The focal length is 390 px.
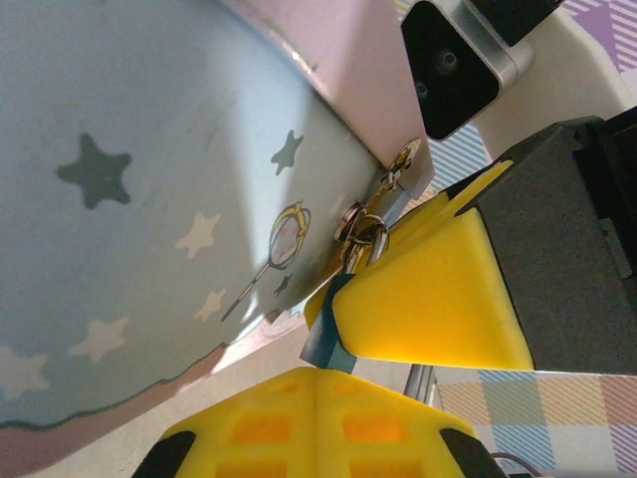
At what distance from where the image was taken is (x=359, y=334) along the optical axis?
87mm

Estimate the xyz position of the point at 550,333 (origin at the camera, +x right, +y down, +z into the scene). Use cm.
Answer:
(4.9, 1.9, 7.9)

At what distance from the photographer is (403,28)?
0.444ft

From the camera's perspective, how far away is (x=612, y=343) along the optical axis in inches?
3.27

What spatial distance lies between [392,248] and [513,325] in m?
0.029

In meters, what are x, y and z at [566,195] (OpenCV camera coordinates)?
(0.056, -0.010, 0.086)

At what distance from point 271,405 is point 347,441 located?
0.056ft

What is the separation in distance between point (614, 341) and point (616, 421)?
729 millimetres

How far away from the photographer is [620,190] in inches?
3.78

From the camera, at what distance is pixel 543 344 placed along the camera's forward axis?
79 mm

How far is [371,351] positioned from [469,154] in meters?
0.580

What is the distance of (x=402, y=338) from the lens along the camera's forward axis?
84 mm

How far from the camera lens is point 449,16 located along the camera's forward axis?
12.1 cm

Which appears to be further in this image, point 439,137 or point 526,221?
point 439,137

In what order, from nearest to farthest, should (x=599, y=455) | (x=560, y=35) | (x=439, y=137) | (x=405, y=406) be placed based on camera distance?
1. (x=405, y=406)
2. (x=560, y=35)
3. (x=439, y=137)
4. (x=599, y=455)

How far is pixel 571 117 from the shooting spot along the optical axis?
126mm

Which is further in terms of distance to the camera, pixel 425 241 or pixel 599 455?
pixel 599 455
